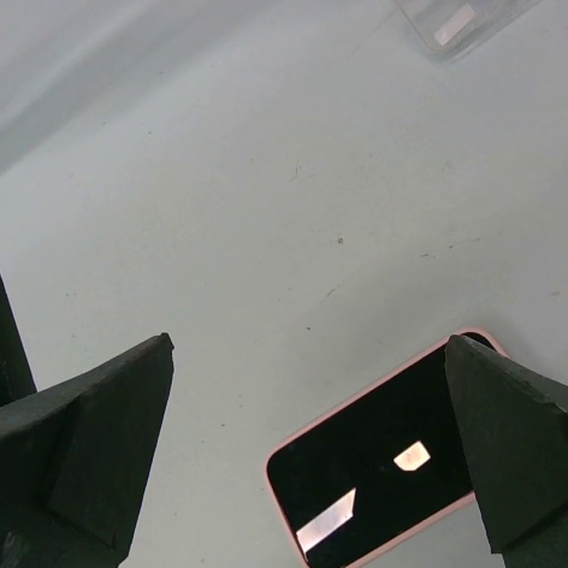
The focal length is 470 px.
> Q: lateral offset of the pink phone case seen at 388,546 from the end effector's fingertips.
I'd say 0.040 m right.
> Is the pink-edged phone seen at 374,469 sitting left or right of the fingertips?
The pink-edged phone seen at 374,469? right.
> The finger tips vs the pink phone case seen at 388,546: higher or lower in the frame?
The finger tips are higher in the frame.
